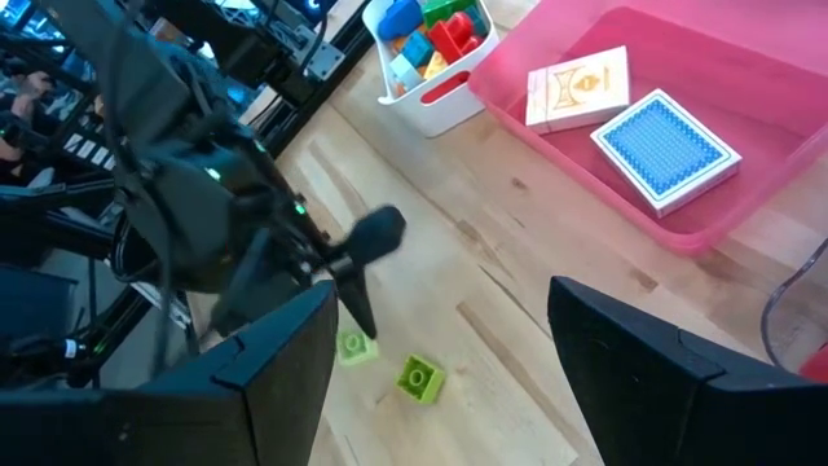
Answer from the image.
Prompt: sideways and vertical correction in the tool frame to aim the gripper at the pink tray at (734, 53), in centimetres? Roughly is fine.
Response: 26 centimetres right, 7 centimetres up.

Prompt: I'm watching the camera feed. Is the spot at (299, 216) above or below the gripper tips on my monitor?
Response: Above.

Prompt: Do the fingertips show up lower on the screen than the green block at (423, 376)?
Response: No.

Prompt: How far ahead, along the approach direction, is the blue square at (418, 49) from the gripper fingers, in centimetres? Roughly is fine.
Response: Approx. 44 centimetres.

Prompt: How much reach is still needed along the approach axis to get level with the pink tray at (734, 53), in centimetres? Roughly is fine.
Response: Approx. 28 centimetres.

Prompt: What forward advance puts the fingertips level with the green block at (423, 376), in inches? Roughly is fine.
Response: Approx. 8 inches.

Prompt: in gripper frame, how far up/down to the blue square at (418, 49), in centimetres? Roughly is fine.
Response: 8 centimetres up.

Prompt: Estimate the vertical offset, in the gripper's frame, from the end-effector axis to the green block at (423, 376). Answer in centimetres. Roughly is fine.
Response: 19 centimetres down.

